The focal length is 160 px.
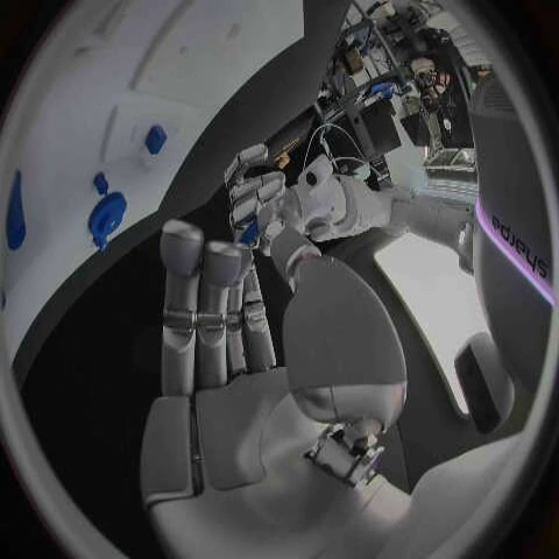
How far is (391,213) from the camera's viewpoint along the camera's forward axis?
34.1 cm

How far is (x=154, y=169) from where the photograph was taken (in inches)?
6.83

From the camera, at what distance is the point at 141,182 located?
0.168m

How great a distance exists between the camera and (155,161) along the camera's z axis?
162 millimetres

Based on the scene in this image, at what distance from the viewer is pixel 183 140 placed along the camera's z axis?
0.178 m
